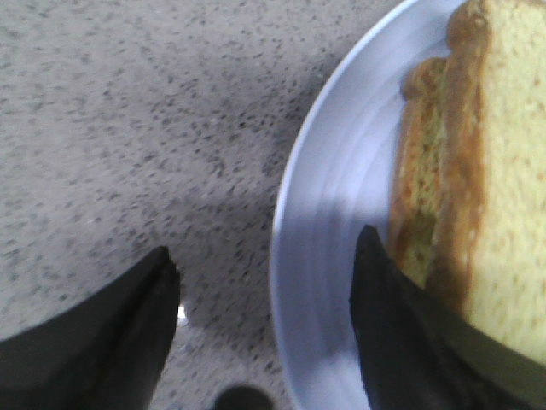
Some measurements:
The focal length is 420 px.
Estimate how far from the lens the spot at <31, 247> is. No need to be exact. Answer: Depth: 0.17 m.
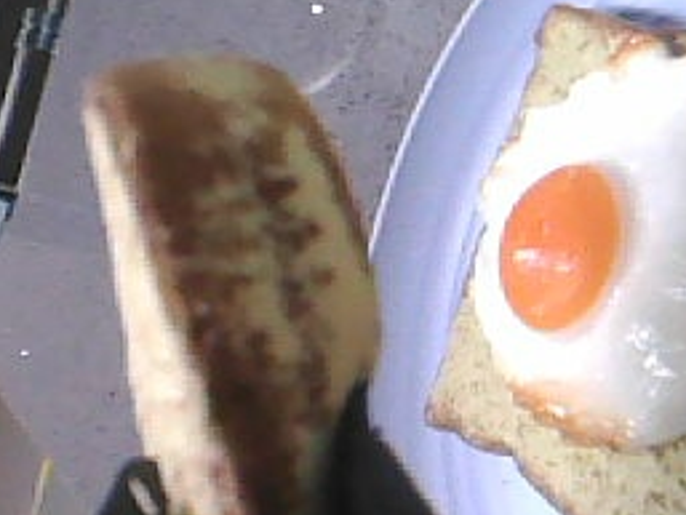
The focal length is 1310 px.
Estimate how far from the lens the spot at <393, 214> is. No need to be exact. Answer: Depth: 0.38 m.
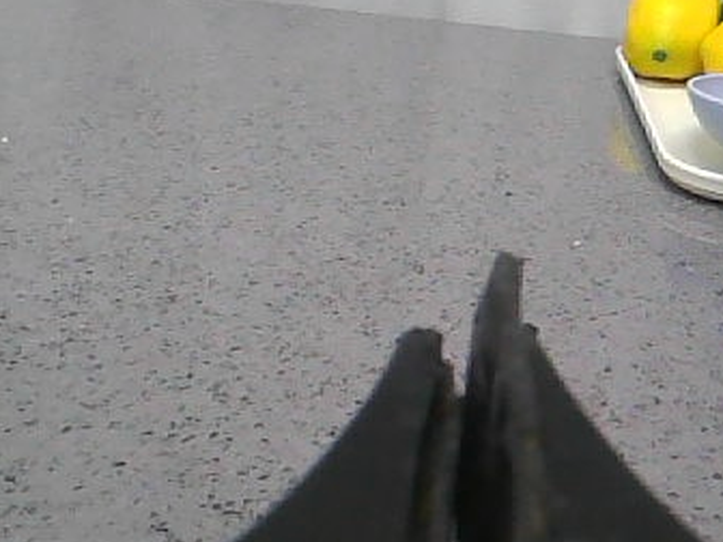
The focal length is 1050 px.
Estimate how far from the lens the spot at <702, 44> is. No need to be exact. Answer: Depth: 0.61 m.
